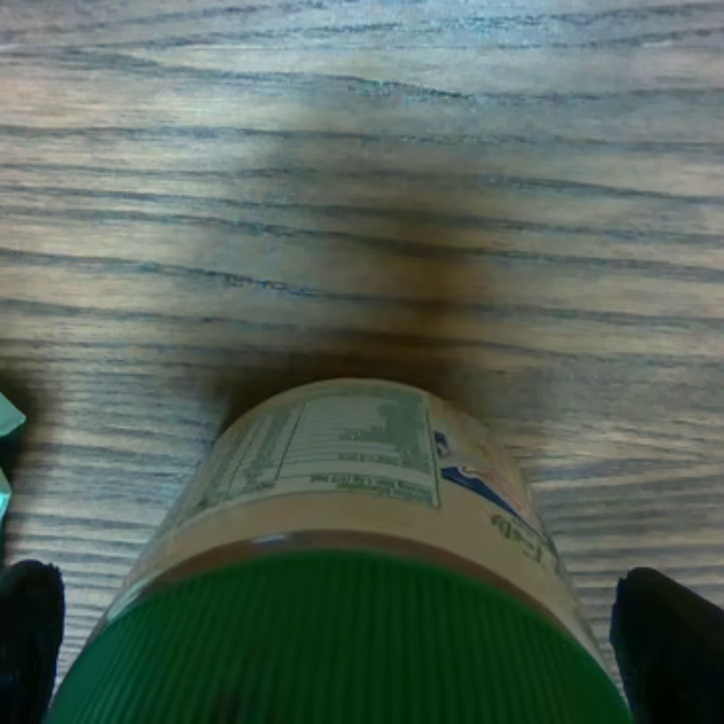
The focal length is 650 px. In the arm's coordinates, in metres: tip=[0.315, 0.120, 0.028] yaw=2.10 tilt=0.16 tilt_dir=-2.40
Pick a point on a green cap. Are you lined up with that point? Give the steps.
Green cap: pixel (354, 636)
Where the gripper would land: (348, 487)
Offset right in the picture: about 0.003 m
Offset up in the picture: about 0.018 m, ignoring height (the point only appears below the landing spot because of the viewpoint)
Picture right, in the arm's axes = (cos(yaw), sin(yaw)) = (cos(2.10), sin(2.10)) = (-0.505, 0.863)
Picture up, in the arm's axes = (-sin(yaw), cos(yaw)) = (-0.863, -0.505)
Move = offset right * picture right + offset up * picture up = 0.003 * (-0.505, 0.863) + 0.018 * (-0.863, -0.505) = (-0.017, -0.007) m
Target = tip + move = (0.315, 0.120) + (-0.017, -0.007) = (0.298, 0.113) m
Distance to move = sqrt((-0.017)^2 + (-0.007)^2) = 0.018 m
Lined up (within 0.02 m)? 0.018 < 0.02, so yes
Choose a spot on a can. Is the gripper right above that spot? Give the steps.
Can: pixel (344, 592)
Where the gripper would land: (348, 487)
Offset right in the picture: about 0.002 m
Offset up in the picture: about 0.019 m, ignoring height (the point only appears below the landing spot because of the viewpoint)
Picture right, in the arm's axes = (cos(yaw), sin(yaw)) = (cos(2.10), sin(2.10)) = (-0.505, 0.863)
Picture up, in the arm's axes = (-sin(yaw), cos(yaw)) = (-0.863, -0.505)
Move = offset right * picture right + offset up * picture up = 0.002 * (-0.505, 0.863) + 0.019 * (-0.863, -0.505) = (-0.017, -0.008) m
Target = tip + move = (0.315, 0.120) + (-0.017, -0.008) = (0.298, 0.112) m
Distance to move = sqrt((-0.017)^2 + (-0.008)^2) = 0.019 m
Lined up (within 0.02 m)? 0.019 < 0.02, so yes
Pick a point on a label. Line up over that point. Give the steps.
Label: pixel (354, 455)
Where the gripper would land: (348, 487)
Offset right in the picture: about 0.001 m
Offset up in the picture: about 0.022 m
Picture right, in the arm's axes = (cos(yaw), sin(yaw)) = (cos(2.10), sin(2.10)) = (-0.505, 0.863)
Picture up, in the arm's axes = (-sin(yaw), cos(yaw)) = (-0.863, -0.505)
Move = offset right * picture right + offset up * picture up = 0.001 * (-0.505, 0.863) + 0.022 * (-0.863, -0.505) = (-0.019, -0.010) m
Target = tip + move = (0.315, 0.120) + (-0.019, -0.010) = (0.296, 0.110) m
Distance to move = sqrt((-0.019)^2 + (-0.010)^2) = 0.021 m
Lined up already (within 0.02 m)? 0.021 >= 0.02, so no
